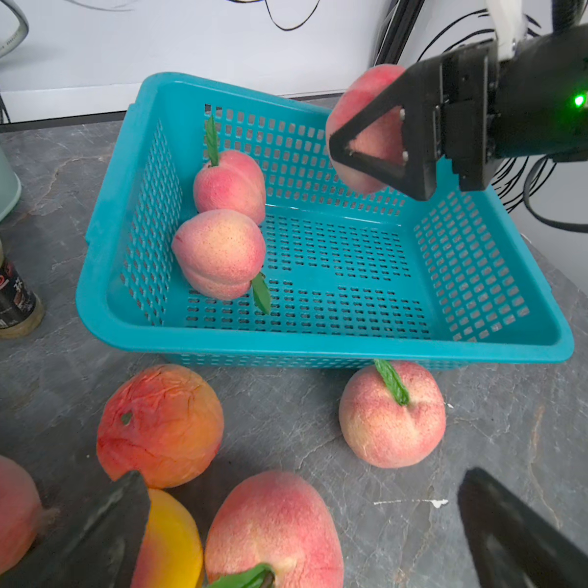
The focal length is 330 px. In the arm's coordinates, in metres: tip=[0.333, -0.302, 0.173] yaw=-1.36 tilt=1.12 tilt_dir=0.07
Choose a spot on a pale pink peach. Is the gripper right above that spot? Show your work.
Pale pink peach: pixel (275, 529)
Going straight down, the gripper lands at: (249, 516)
Error right in the picture: about 0.014 m
Error up in the picture: about -0.006 m
Picture right, in the arm's axes = (cos(yaw), sin(yaw)) = (cos(-1.36), sin(-1.36)) = (0.209, -0.978)
Picture up, in the arm's axes = (-sin(yaw), cos(yaw)) = (0.978, 0.209)
Move = error right * picture right + error up * picture up = 0.014 * (0.209, -0.978) + (-0.006) * (0.978, 0.209) = (-0.003, -0.015) m
Goal = tip + move = (0.333, -0.302) + (-0.003, -0.015) = (0.330, -0.317) m
Length of the move = sqrt((-0.003)^2 + (-0.015)^2) = 0.015 m
Lined up (within 0.02 m)? 0.015 < 0.02, so yes
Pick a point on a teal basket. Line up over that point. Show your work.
Teal basket: pixel (324, 351)
Going straight down, the gripper lands at: (249, 516)
Error right in the picture: about 0.031 m
Error up in the picture: about 0.075 m
Picture right, in the arm's axes = (cos(yaw), sin(yaw)) = (cos(-1.36), sin(-1.36)) = (0.209, -0.978)
Picture up, in the arm's axes = (-sin(yaw), cos(yaw)) = (0.978, 0.209)
Move = error right * picture right + error up * picture up = 0.031 * (0.209, -0.978) + 0.075 * (0.978, 0.209) = (0.080, -0.015) m
Goal = tip + move = (0.333, -0.302) + (0.080, -0.015) = (0.413, -0.317) m
Length of the move = sqrt(0.080^2 + (-0.015)^2) = 0.081 m
Already lined up (within 0.02 m)? 0.081 >= 0.02, so no
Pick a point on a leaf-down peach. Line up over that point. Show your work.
Leaf-down peach: pixel (219, 252)
Going straight down, the gripper lands at: (249, 516)
Error right in the picture: about -0.040 m
Error up in the picture: about 0.162 m
Picture right, in the arm's axes = (cos(yaw), sin(yaw)) = (cos(-1.36), sin(-1.36)) = (0.209, -0.978)
Picture up, in the arm's axes = (-sin(yaw), cos(yaw)) = (0.978, 0.209)
Move = error right * picture right + error up * picture up = -0.040 * (0.209, -0.978) + 0.162 * (0.978, 0.209) = (0.150, 0.073) m
Goal = tip + move = (0.333, -0.302) + (0.150, 0.073) = (0.483, -0.229) m
Length of the move = sqrt(0.150^2 + 0.073^2) = 0.167 m
Already lined up (within 0.02 m)? 0.167 >= 0.02, so no
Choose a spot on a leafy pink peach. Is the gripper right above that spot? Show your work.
Leafy pink peach: pixel (393, 415)
Going straight down, the gripper lands at: (249, 516)
Error right in the picture: about 0.095 m
Error up in the picture: about 0.057 m
Picture right, in the arm's axes = (cos(yaw), sin(yaw)) = (cos(-1.36), sin(-1.36)) = (0.209, -0.978)
Picture up, in the arm's axes = (-sin(yaw), cos(yaw)) = (0.978, 0.209)
Move = error right * picture right + error up * picture up = 0.095 * (0.209, -0.978) + 0.057 * (0.978, 0.209) = (0.076, -0.081) m
Goal = tip + move = (0.333, -0.302) + (0.076, -0.081) = (0.409, -0.383) m
Length of the move = sqrt(0.076^2 + (-0.081)^2) = 0.111 m
Lined up (within 0.02 m)? 0.111 >= 0.02, so no
